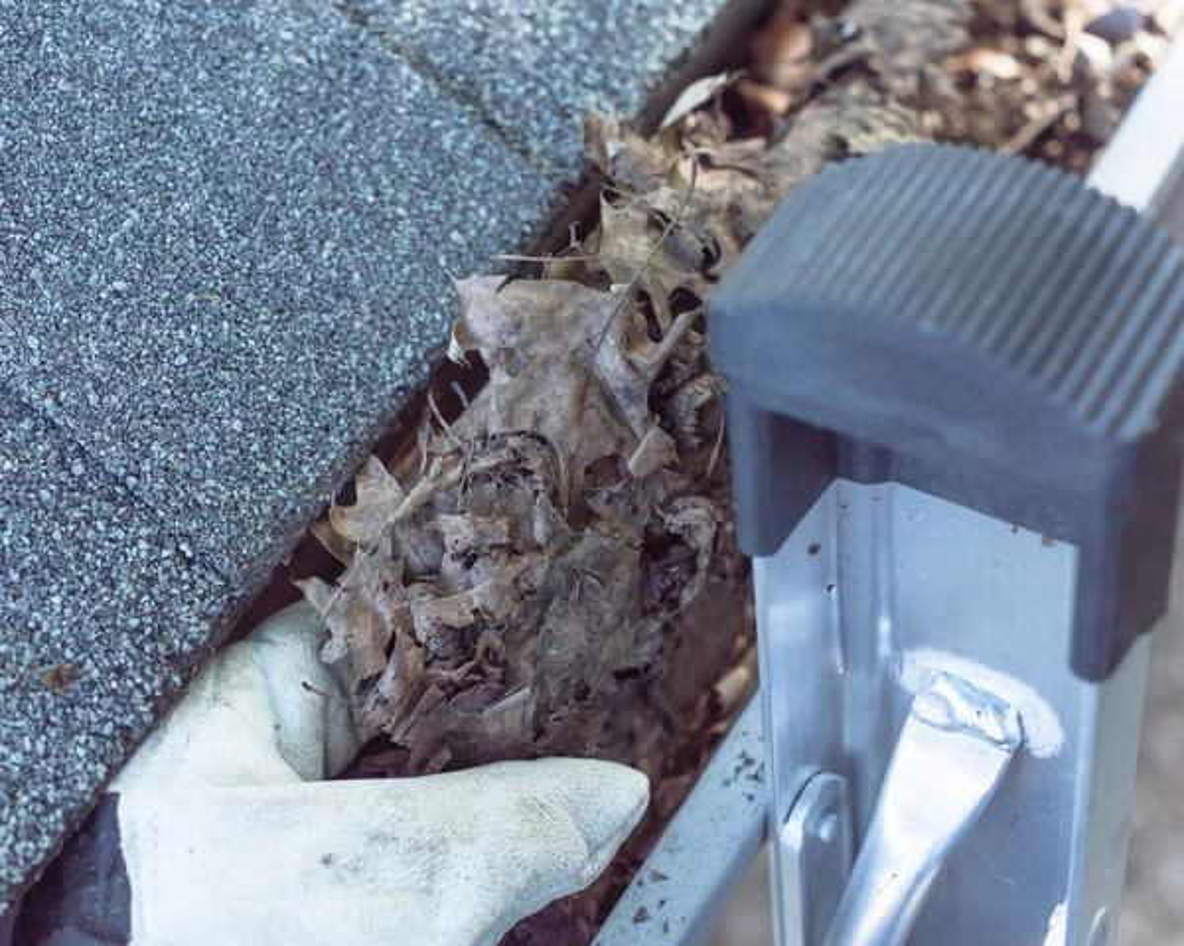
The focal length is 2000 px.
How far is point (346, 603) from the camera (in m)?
0.649
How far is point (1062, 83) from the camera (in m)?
0.880
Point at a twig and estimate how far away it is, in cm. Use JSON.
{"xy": [650, 257], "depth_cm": 67.2}
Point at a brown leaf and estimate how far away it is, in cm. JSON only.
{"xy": [360, 611], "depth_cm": 64.7}
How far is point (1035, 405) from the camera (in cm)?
45.0
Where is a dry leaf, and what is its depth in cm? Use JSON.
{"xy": [784, 52], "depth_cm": 84.1}
